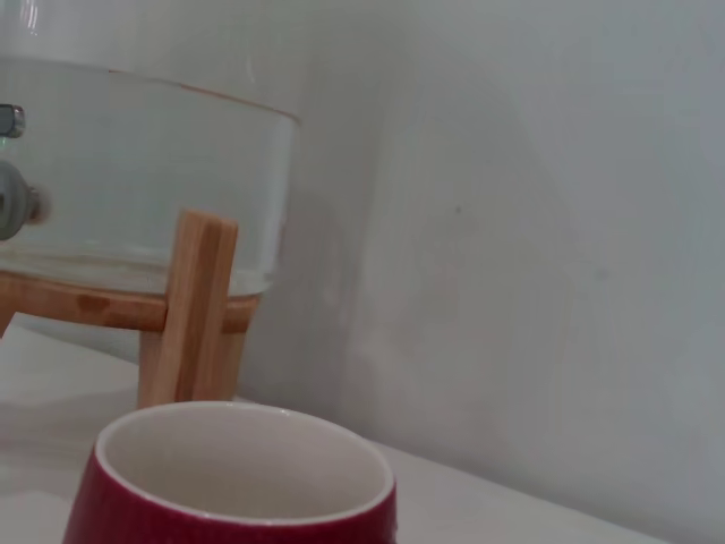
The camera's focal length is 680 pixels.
So how far away from us is the point at (x=346, y=194) in this picture (m)? Roughly is fine. -> 0.46 m
Which one is deeper in the image, the point at (x=615, y=209) or the point at (x=350, y=245)? -> The point at (x=350, y=245)
When you look at this picture and think about how far things are from the camera, which would you say is nearer, the point at (x=32, y=302) or the point at (x=301, y=99)? -> The point at (x=32, y=302)
What's the distance between the point at (x=130, y=179) and the point at (x=451, y=372) (m)? Roughly is fine. -> 0.24 m
Assess if the point at (x=130, y=179) is at a larger distance from the camera than the point at (x=451, y=372). Write 1 for yes and 0 for no. -> 0
What's the length of the vector from the point at (x=615, y=209) to the point at (x=350, y=245) (m)? Roughly is fine. -> 0.17 m
